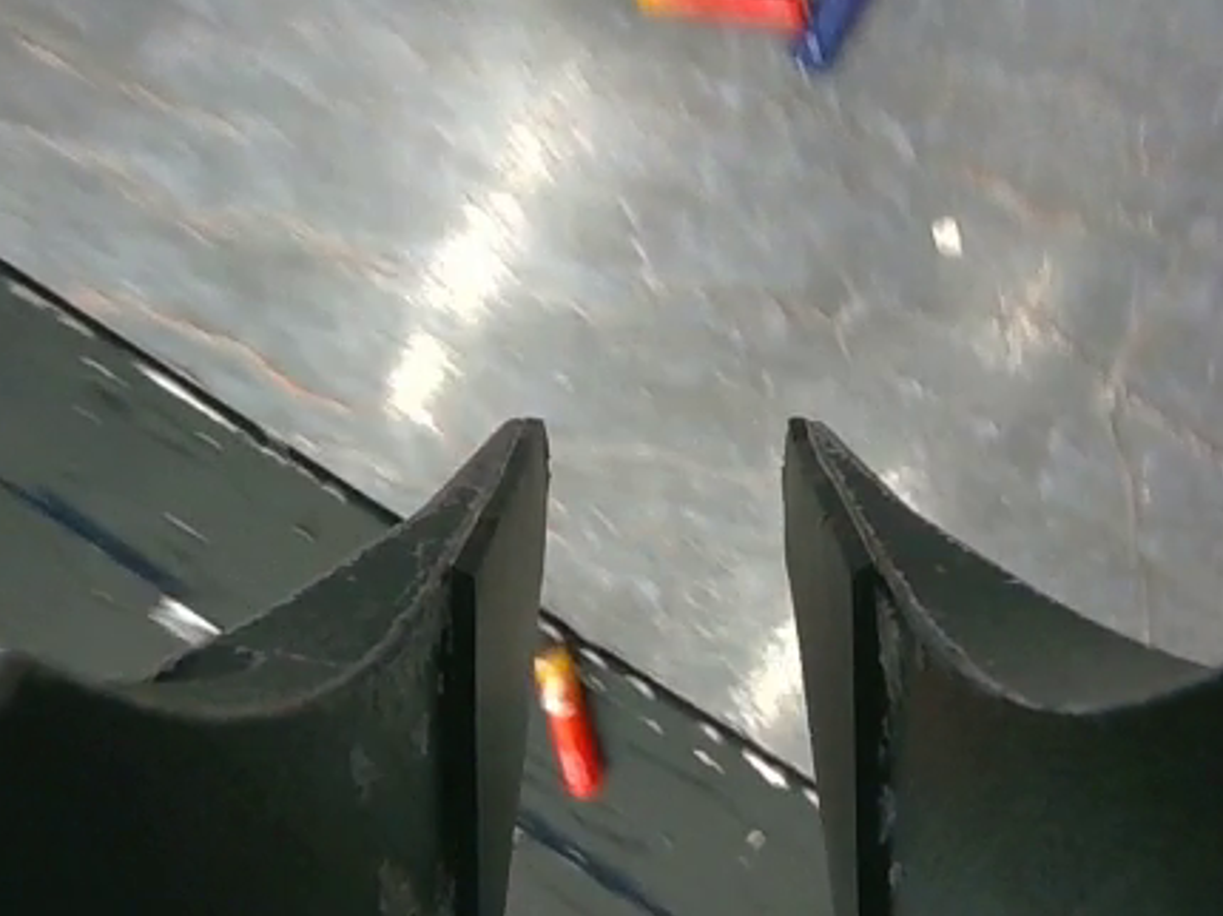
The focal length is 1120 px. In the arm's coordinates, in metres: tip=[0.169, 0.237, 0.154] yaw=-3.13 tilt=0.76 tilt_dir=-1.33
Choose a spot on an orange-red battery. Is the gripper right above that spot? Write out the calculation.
Orange-red battery: pixel (558, 684)
Going straight down, the gripper lands at: (784, 297)
Gap right in the picture ≈ -0.063 m
Gap up in the picture ≈ -0.112 m
Picture right, in the arm's axes = (cos(yaw), sin(yaw)) = (cos(-3.13), sin(-3.13)) = (-1.000, -0.012)
Picture up, in the arm's axes = (-sin(yaw), cos(yaw)) = (0.012, -1.000)
Move = gap right × picture right + gap up × picture up = -0.063 × (-1.000, -0.012) + (-0.112) × (0.012, -1.000) = (0.062, 0.113) m
Goal = tip + move = (0.169, 0.237) + (0.062, 0.113) = (0.231, 0.350) m
Length of the move = √(0.062² + 0.113²) = 0.129 m
Lined up (within 0.02 m)? 0.129 ≥ 0.02, so no
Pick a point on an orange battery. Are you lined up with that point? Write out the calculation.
Orange battery: pixel (749, 1)
Going straight down, the gripper lands at: (784, 297)
Gap right in the picture ≈ -0.007 m
Gap up in the picture ≈ 0.075 m
Picture right, in the arm's axes = (cos(yaw), sin(yaw)) = (cos(-3.13), sin(-3.13)) = (-1.000, -0.012)
Picture up, in the arm's axes = (-sin(yaw), cos(yaw)) = (0.012, -1.000)
Move = gap right × picture right + gap up × picture up = -0.007 × (-1.000, -0.012) + 0.075 × (0.012, -1.000) = (0.008, -0.075) m
Goal = tip + move = (0.169, 0.237) + (0.008, -0.075) = (0.177, 0.162) m
Length of the move = √(0.008² + (-0.075)²) = 0.075 m
Lined up (within 0.02 m)? 0.075 ≥ 0.02, so no
